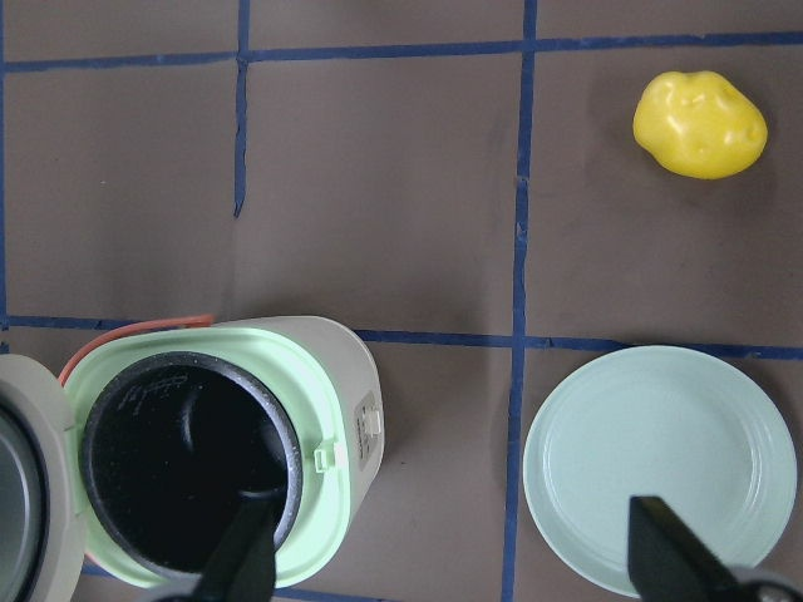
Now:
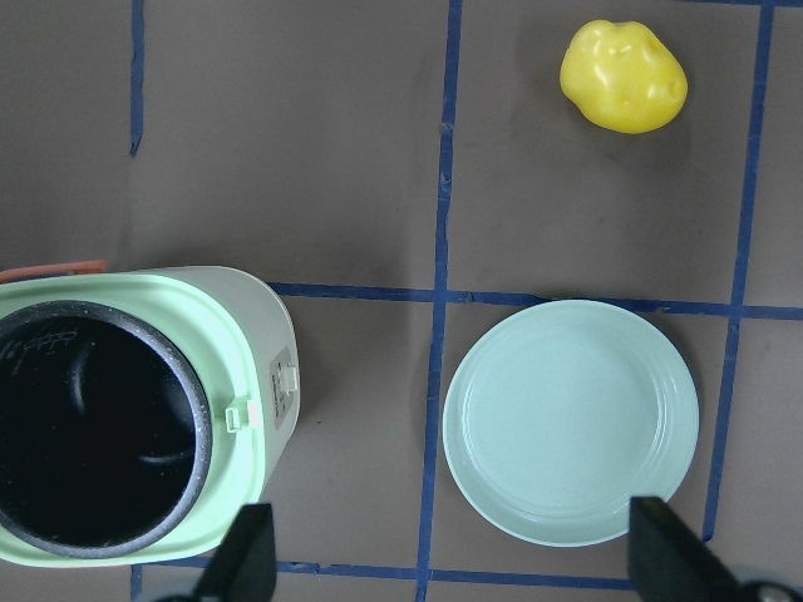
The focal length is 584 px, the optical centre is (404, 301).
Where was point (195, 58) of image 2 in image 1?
[290, 128]
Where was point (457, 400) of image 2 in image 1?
[538, 445]
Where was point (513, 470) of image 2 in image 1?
[597, 519]
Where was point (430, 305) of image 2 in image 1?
[509, 350]
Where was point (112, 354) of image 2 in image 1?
[216, 396]
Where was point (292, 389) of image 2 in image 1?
[376, 432]
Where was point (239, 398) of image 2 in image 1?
[326, 440]
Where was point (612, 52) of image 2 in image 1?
[685, 102]
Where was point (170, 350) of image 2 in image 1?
[266, 396]
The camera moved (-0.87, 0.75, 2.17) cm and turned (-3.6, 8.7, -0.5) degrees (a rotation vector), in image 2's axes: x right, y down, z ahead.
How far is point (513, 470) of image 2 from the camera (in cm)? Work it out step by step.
Same point in image 1: (597, 519)
Lens distortion: small
Without the rotation = (597, 519) rotated by (3.6, -8.7, 0.5) degrees = (498, 472)
Parallax in x = 498 - 513 = -15 px
Pixels from centre = 498 - 404 = 94 px
Depth = (focal length * move right - pixels from centre * move ahead) / parallax = (584 * (-0.87) - 94 * 2.17) / (-15) = (-508.08 - 203.98) / (-15) = -712.06 / (-15) = 47.5 cm
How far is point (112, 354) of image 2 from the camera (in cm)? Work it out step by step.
Same point in image 1: (216, 396)
Lens distortion: small
Without the rotation = (216, 396) rotated by (3.6, -8.7, 0.5) degrees = (114, 361)
Parallax in y = 361 - 354 = 7 px, too small to triangulate
Depth by eye ~ 41.2 cm
